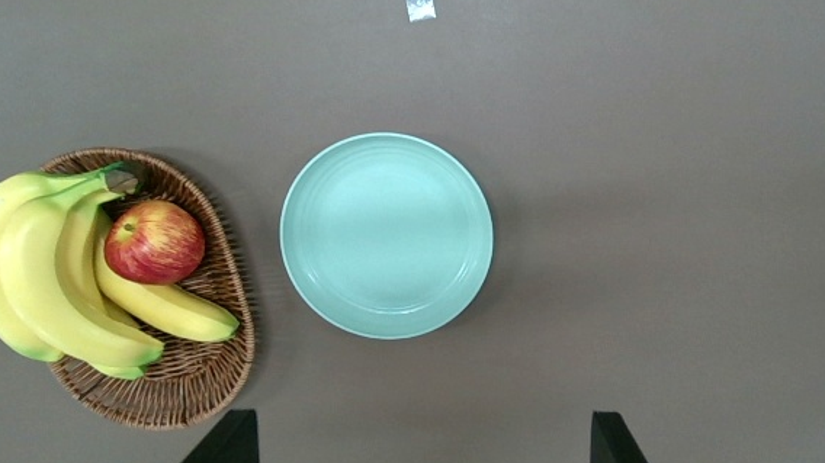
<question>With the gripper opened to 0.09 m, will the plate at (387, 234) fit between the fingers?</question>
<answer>no</answer>
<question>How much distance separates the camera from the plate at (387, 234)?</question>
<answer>That's 0.541 m.</answer>
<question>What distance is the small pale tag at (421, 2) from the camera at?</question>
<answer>It's about 0.503 m away.</answer>
